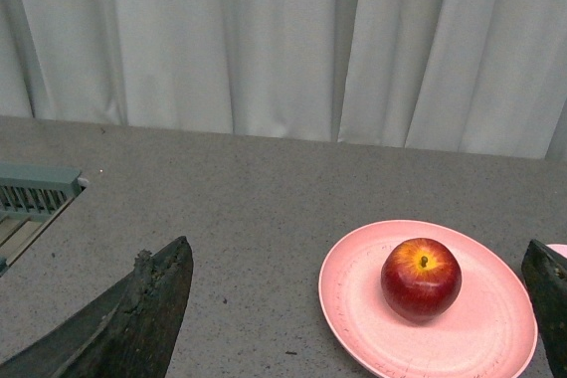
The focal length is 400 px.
Which 3D move takes the apple at x=421, y=275 to the plate at x=475, y=347, stated as camera left/right, up/down and forward/back distances? Use cm. Count left and down and forward as positive.
Answer: (-5.7, 7.5, 0.8)
Is the apple more than 6 centimeters wide from edge to edge?
Answer: yes
